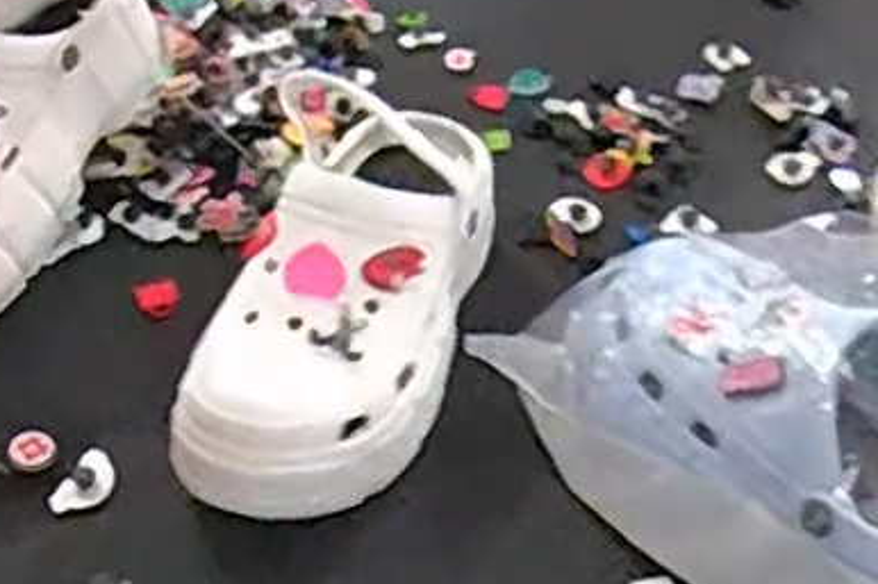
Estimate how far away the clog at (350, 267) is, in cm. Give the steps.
Edge pixels: (405, 109), (267, 521)
Real size ≈ 22.0 cm
Size in the image = sqrt((405 - 267)^2 + (521 - 109)^2) = 434 px
Focal length ≈ 1270 px
Distance = focal length * real size / size in the image = 1270 * 22.0 / 434 = 64.4 cm
